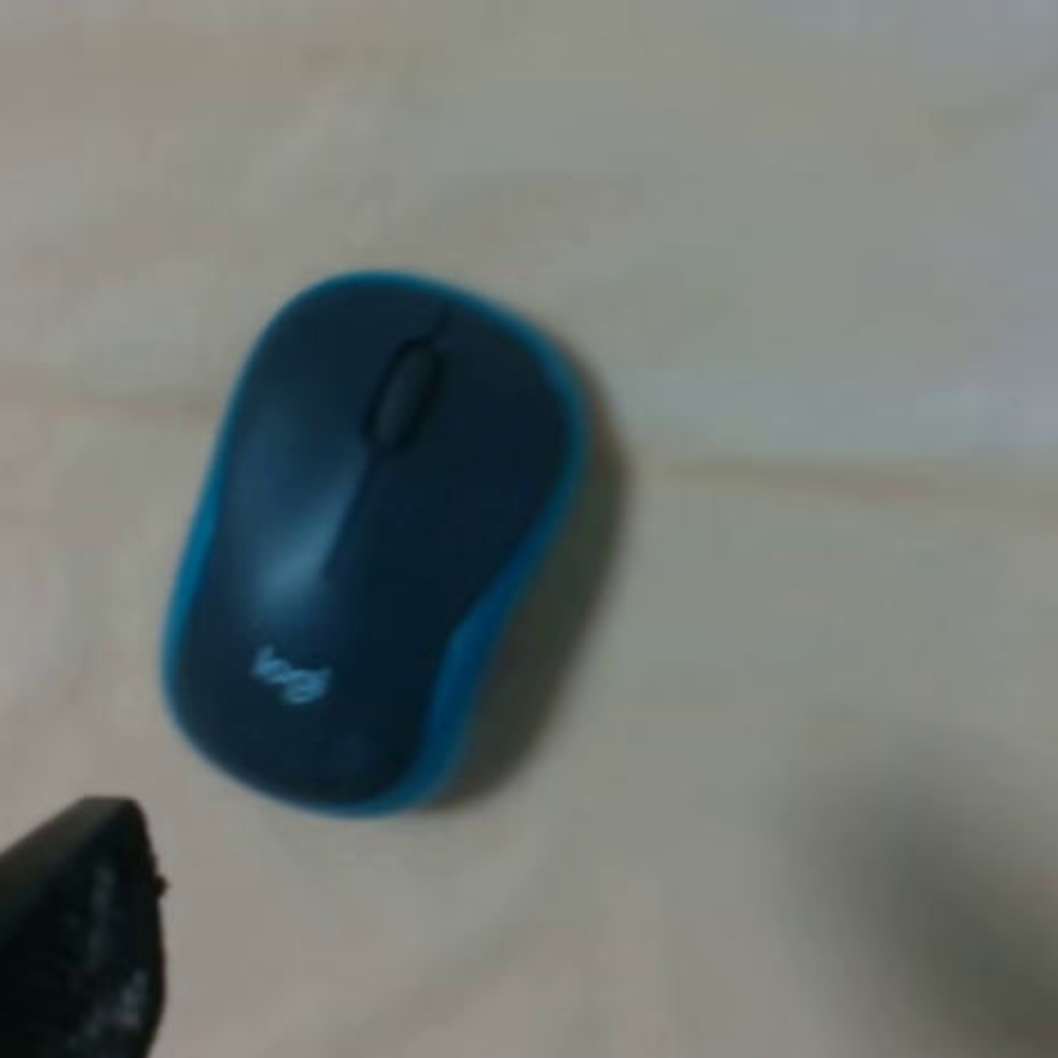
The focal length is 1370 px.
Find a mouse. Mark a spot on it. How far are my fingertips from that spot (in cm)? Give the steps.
Where the fingertips would meet: at (658, 888), depth ~ 12.0 cm
Mouse: at (392, 484), depth ~ 22.2 cm
Ahead = object depth - fingertip depth = 22.2 - 12.0 = 10.2 cm
Right of the fingertips ~ -4.1 cm
Down from the fingertips ~ -4.0 cm
Straight-line distance = sqrt(ahead**2 + right**2 + down**2) = sqrt(10.2**2 + (-4.1)**2 + (-4.0)**2) = 11.7 cm
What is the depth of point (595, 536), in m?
0.253
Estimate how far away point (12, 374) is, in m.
0.259
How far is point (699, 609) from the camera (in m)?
0.253
